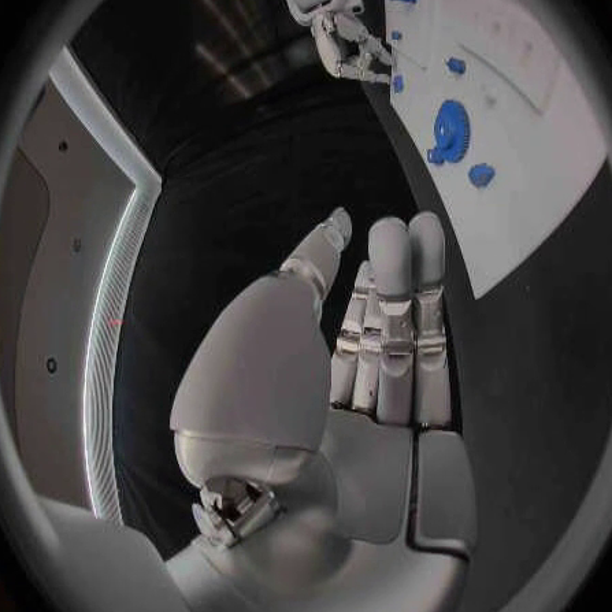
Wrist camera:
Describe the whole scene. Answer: A grey robotic hand with jointed fingers fills the foreground, seen through a round wide-angle view. Beyond it is a white surface with several blue parts on it, and another robot hand is near the top. The area between is dark, with a bright strip of light along a grey panel on the left.
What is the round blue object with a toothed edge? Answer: A gear
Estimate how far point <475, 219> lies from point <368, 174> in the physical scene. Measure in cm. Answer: 85.6 centimetres
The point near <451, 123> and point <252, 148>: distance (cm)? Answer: 134.9 centimetres
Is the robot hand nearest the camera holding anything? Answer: No, the nearest robot hand is empty.
